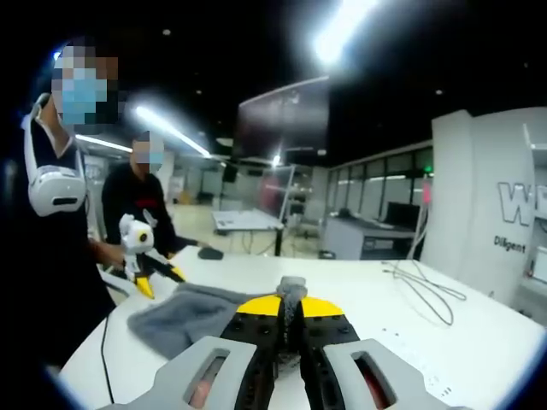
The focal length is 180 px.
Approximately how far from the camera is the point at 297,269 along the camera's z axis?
2.109 ft

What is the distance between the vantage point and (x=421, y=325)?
11.54 inches

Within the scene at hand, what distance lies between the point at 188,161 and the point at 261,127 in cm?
415.3

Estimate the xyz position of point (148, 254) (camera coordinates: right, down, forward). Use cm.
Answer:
(-32.7, 10.1, 33.6)

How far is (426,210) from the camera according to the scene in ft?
7.40

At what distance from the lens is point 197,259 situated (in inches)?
22.86

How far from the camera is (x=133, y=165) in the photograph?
703mm

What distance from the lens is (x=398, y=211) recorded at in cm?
293.6

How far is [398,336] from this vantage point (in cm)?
27.3

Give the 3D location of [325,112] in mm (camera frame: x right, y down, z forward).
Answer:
(152, -376, 597)

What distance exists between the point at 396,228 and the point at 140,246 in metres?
2.79

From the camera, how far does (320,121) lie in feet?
2.02

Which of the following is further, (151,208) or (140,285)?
(151,208)

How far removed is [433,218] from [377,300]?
269.3 centimetres

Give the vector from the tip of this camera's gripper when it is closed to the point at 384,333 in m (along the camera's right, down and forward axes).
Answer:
(0.210, 0.215, 0.164)

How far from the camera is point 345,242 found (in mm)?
2436

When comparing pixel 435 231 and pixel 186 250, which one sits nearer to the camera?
pixel 186 250

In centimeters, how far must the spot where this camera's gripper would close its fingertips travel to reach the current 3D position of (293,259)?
63.9

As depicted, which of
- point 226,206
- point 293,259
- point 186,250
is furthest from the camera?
point 226,206

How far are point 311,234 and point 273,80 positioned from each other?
2.98 meters

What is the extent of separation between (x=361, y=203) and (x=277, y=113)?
448.3 centimetres

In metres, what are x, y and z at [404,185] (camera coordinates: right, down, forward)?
(2.571, -0.566, 3.257)

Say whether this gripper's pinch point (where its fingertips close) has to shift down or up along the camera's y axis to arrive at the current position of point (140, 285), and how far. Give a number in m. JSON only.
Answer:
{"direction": "down", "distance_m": 0.117}

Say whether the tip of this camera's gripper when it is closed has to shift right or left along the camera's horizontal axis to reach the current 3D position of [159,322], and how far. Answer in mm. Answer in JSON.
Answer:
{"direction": "left", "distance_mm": 233}

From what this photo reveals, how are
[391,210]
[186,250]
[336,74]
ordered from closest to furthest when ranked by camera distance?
1. [186,250]
2. [336,74]
3. [391,210]

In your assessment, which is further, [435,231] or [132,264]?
[435,231]

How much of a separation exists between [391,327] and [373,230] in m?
1.99
